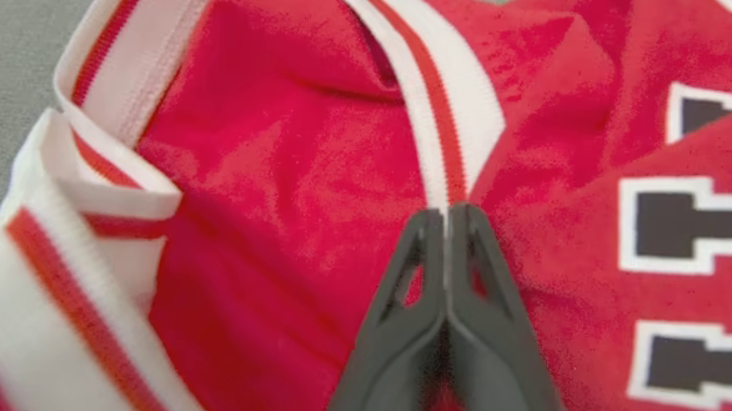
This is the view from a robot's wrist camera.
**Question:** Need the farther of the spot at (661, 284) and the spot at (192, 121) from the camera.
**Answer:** The spot at (192, 121)

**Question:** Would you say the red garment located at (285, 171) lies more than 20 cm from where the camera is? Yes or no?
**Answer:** No

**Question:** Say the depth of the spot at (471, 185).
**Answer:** About 10.6 cm

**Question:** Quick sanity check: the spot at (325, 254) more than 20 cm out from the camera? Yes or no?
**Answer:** No

